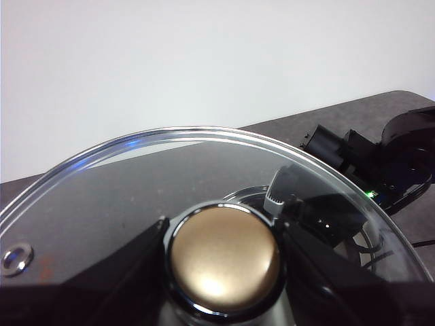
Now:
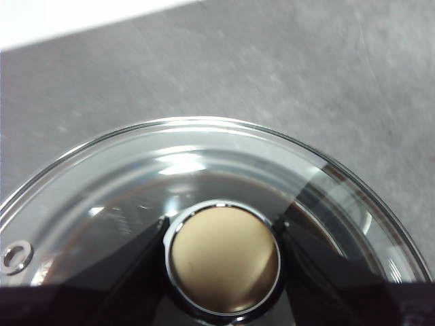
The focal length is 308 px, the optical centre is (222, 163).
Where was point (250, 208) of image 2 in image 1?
moved
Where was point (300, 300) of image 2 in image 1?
on the gripper
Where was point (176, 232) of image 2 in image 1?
moved
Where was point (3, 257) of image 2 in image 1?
moved
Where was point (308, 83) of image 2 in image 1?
hidden
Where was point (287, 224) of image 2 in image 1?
on the gripper
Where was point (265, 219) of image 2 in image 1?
moved
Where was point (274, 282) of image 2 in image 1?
moved
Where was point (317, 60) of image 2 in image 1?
hidden
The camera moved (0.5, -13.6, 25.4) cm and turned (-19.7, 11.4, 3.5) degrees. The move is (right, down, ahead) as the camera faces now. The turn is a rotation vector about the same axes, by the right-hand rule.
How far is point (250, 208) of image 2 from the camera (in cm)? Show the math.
In image 1: it moved, so can't triangulate
Depth by eye ~ 11.2 cm
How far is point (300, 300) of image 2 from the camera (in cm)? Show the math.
In image 1: it moves with the camera, so can't triangulate
Depth by eye ~ 10.1 cm
